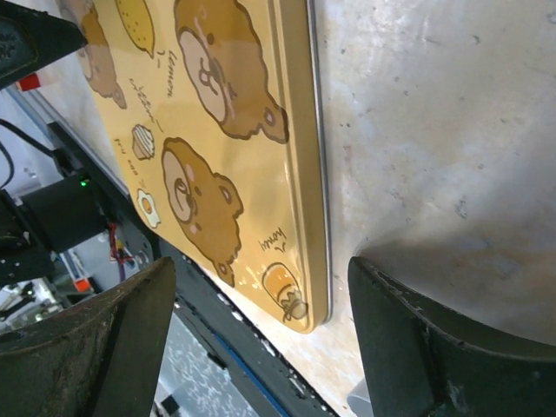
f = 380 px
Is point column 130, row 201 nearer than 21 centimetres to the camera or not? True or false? False
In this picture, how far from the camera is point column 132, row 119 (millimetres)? Around 213 millimetres
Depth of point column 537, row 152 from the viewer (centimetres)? Around 8.5 centimetres
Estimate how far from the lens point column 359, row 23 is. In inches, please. Around 4.0 inches
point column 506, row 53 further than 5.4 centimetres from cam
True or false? True
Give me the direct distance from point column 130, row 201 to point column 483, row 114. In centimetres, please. Around 30.3 centimetres
